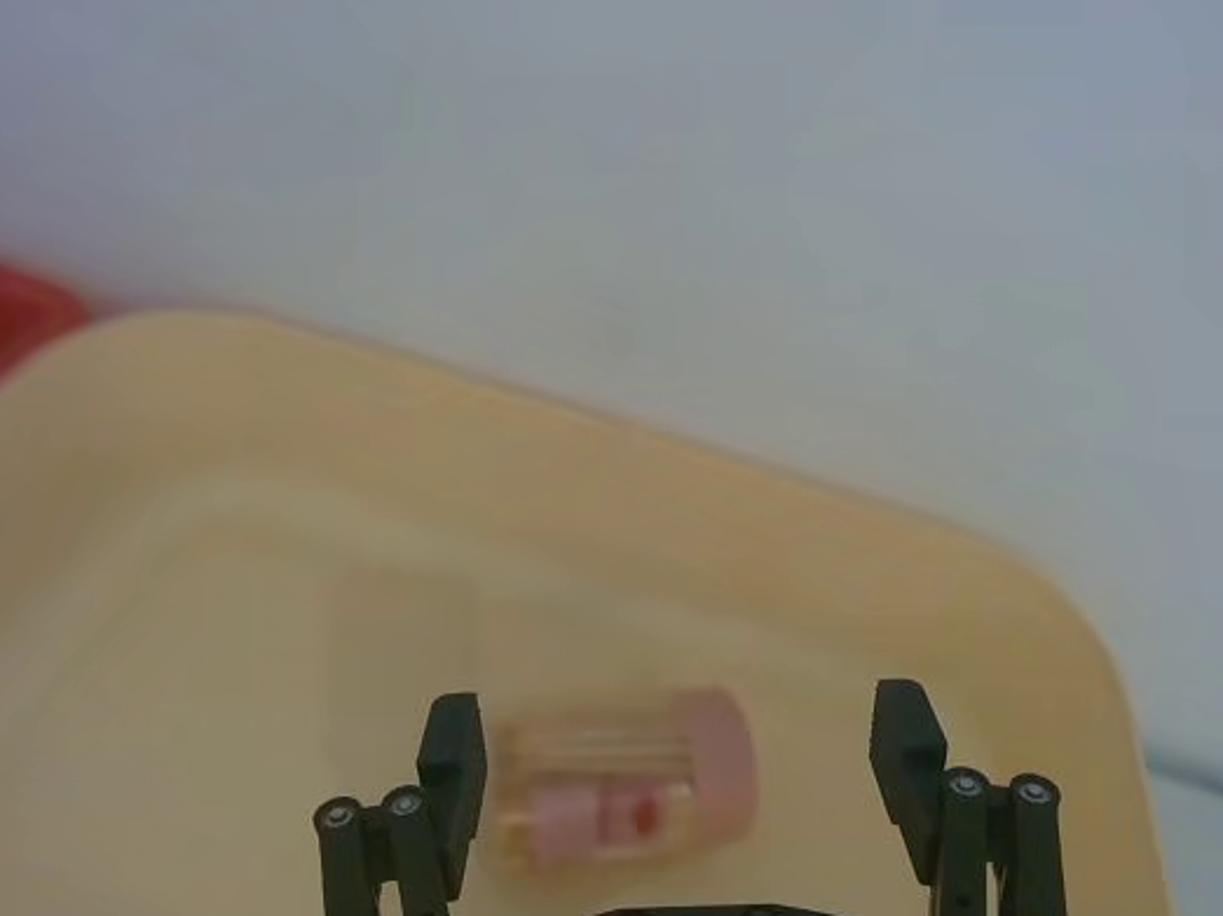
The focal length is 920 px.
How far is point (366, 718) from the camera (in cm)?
30.5
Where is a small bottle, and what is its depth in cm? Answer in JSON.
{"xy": [626, 790], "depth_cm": 27.9}
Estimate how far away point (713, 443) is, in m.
0.31
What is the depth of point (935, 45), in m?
0.20
